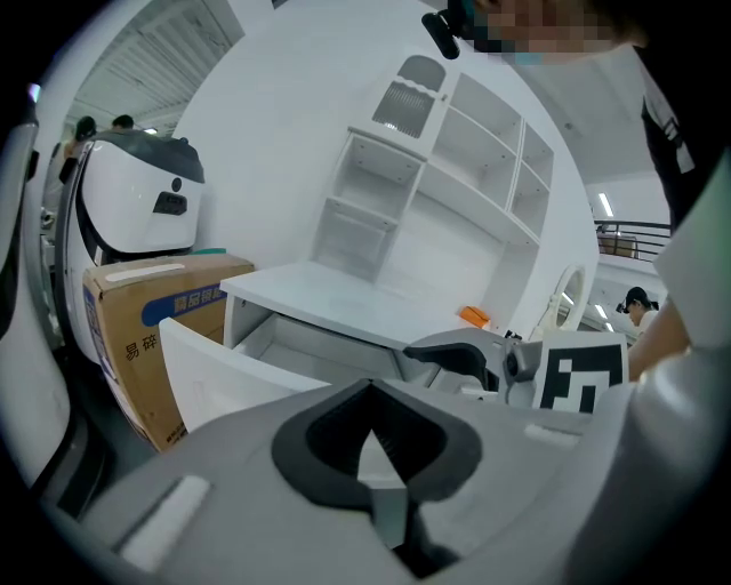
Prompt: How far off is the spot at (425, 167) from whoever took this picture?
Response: 531 millimetres

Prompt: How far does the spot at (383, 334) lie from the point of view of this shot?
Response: 254 millimetres

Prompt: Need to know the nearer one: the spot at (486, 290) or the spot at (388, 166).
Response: the spot at (388, 166)

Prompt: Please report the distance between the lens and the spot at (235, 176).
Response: 645 millimetres

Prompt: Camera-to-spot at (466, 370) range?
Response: 172 millimetres

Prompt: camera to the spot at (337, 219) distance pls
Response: 747 millimetres

